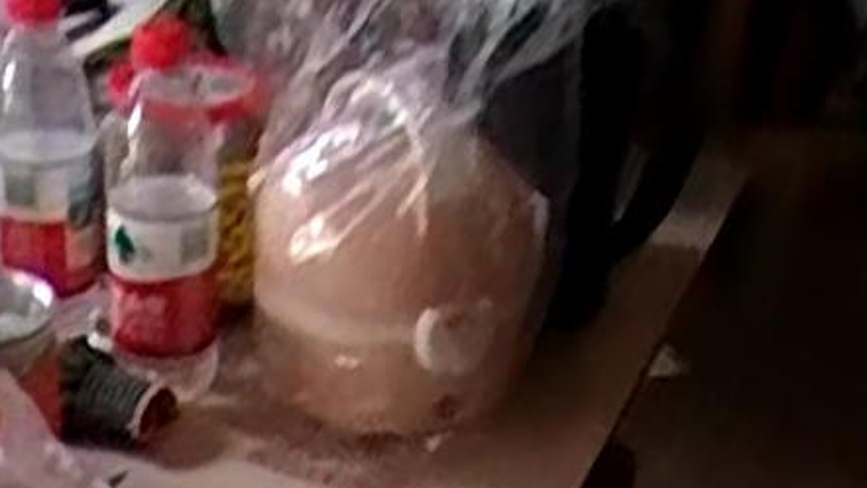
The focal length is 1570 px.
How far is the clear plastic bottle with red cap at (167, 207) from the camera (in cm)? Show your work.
Endpoints: (167, 13), (167, 384)
Physical size ≈ 21.3 cm
Apparent size = 384 − 13 = 371 px
Depth = focal length × physical size / apparent size = 1570 × 21.3 / 371 = 90.1 cm
